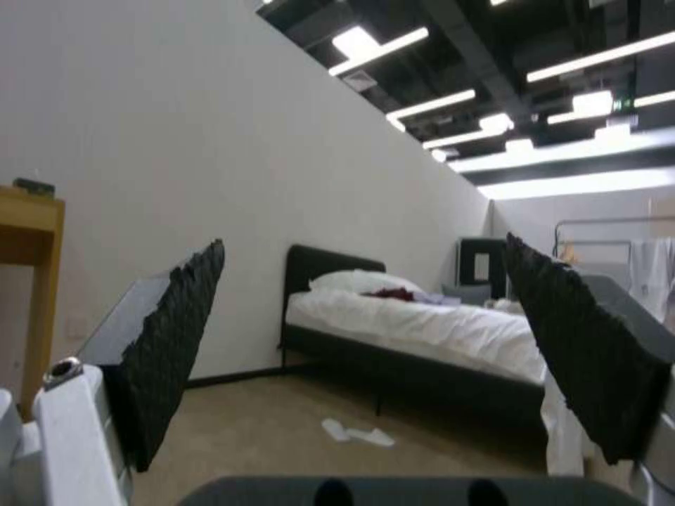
[request] Work out which of the spot at x=496, y=454 and the spot at x=251, y=221 is closer to the camera.
[reply] the spot at x=496, y=454
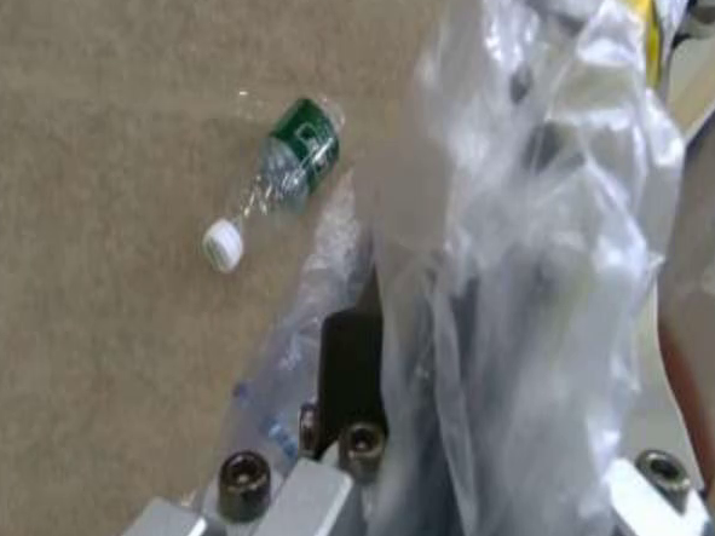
[request] Work out which of the spot at x=334, y=80 and the spot at x=40, y=280 is closer to the camera.
[reply] the spot at x=40, y=280
